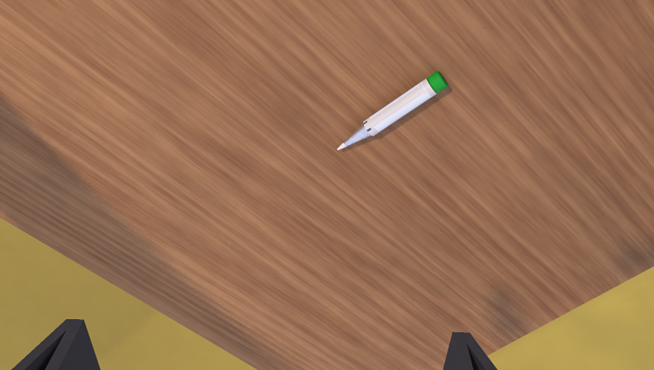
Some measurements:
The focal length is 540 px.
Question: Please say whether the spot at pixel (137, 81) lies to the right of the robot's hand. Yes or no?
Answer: No

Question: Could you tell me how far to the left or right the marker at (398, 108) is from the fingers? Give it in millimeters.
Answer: From here, 61 mm to the right.

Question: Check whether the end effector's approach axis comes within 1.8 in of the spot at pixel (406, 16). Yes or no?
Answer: No

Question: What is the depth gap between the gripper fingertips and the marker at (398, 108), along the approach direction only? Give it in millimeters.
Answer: 286 mm more.

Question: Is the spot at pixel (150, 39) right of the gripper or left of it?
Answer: From what I can see, left.

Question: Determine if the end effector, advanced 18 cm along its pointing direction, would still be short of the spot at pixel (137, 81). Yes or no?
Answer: Yes

